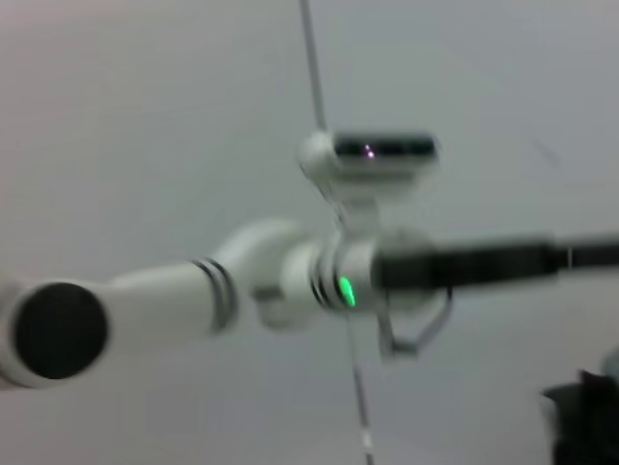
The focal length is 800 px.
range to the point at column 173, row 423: 842mm
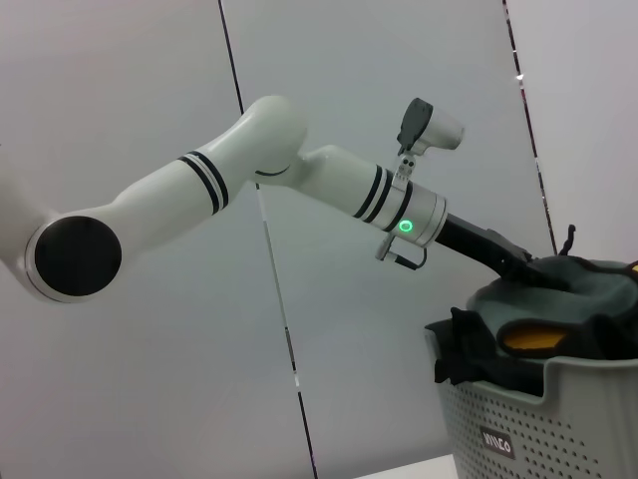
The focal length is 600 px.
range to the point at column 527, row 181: 880mm
